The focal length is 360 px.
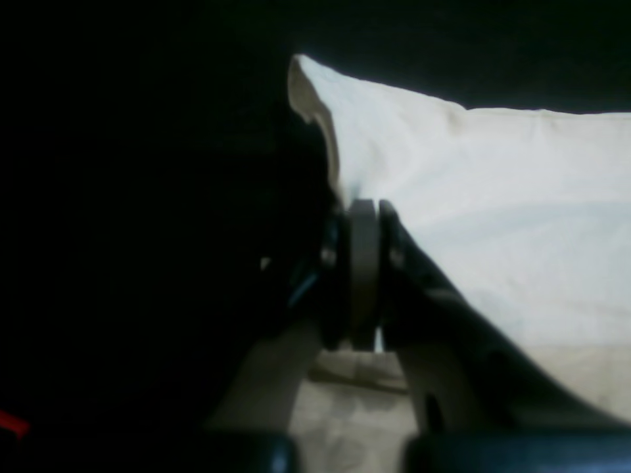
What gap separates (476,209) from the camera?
0.511ft

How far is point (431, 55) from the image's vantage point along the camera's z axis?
0.17 m

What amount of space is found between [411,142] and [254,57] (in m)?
0.09

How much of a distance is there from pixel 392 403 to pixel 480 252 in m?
0.09

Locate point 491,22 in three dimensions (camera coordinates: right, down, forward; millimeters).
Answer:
(84, -103, 162)

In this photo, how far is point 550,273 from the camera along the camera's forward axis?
0.15 metres

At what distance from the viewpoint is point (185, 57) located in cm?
19.3

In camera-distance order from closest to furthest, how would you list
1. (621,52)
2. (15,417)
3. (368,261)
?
(368,261) < (621,52) < (15,417)

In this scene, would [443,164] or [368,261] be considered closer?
[368,261]

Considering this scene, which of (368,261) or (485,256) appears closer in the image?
(368,261)

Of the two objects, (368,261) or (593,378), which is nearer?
(368,261)

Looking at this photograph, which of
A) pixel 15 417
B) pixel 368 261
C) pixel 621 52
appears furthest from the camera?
pixel 15 417

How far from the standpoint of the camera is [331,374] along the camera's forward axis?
18.0 cm

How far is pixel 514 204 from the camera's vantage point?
15.4cm

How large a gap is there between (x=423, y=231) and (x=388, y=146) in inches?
1.61

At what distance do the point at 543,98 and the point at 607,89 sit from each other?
30 millimetres

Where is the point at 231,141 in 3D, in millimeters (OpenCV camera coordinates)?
(-42, -49, 191)

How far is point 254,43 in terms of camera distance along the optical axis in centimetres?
18.5

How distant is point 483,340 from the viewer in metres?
0.06

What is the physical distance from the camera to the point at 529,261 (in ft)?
0.51

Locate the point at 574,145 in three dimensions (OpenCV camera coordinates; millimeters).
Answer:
(118, -42, 150)

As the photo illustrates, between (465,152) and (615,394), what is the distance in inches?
5.43

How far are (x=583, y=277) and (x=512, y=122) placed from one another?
8.0 cm
